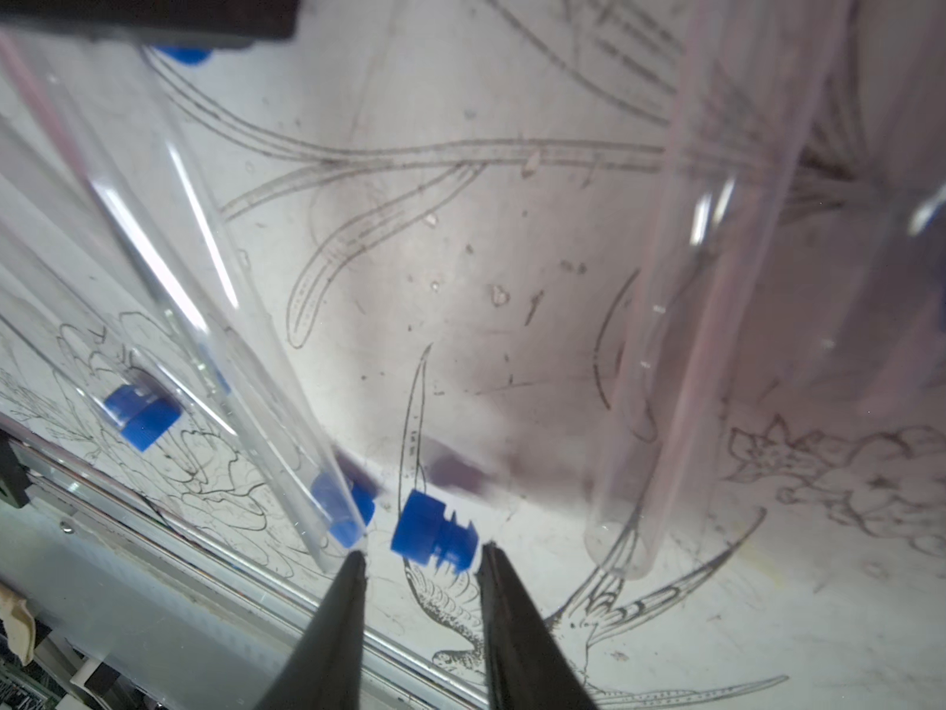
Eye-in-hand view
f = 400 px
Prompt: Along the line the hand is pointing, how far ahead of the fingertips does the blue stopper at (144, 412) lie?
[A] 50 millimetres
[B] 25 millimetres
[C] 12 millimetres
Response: A

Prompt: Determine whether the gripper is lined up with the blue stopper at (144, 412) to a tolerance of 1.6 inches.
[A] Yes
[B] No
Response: B

